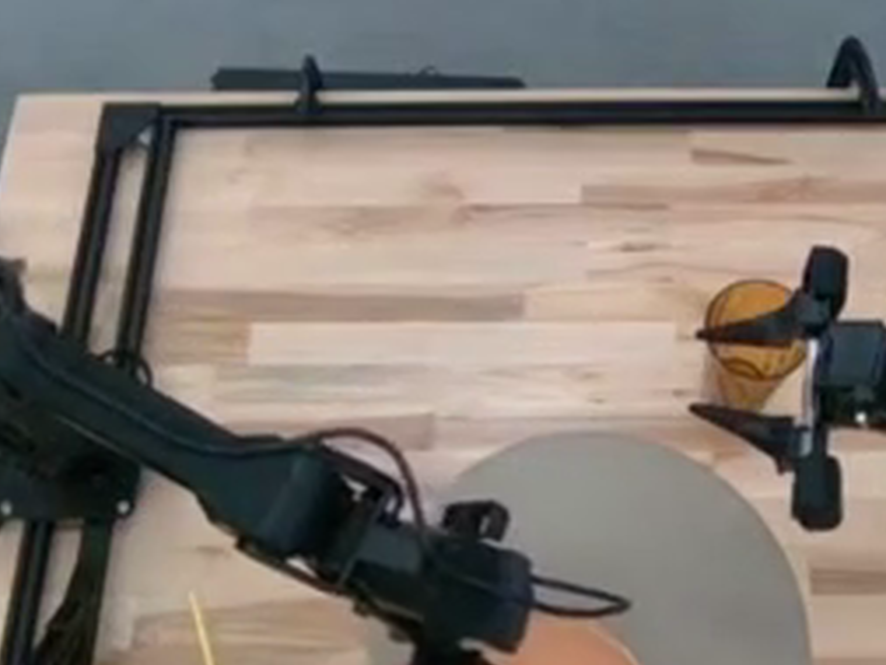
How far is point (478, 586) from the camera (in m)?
0.687
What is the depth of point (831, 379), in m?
0.701
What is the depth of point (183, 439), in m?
0.668
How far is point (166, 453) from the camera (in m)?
0.662
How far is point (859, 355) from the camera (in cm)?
69.8
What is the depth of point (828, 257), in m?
0.777
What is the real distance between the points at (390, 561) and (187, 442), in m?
0.141
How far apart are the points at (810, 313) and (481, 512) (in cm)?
28.2
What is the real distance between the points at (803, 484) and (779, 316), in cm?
12.0
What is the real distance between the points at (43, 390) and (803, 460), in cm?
46.6
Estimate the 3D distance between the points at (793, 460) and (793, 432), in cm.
1.9
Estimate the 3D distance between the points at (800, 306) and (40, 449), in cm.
59.8
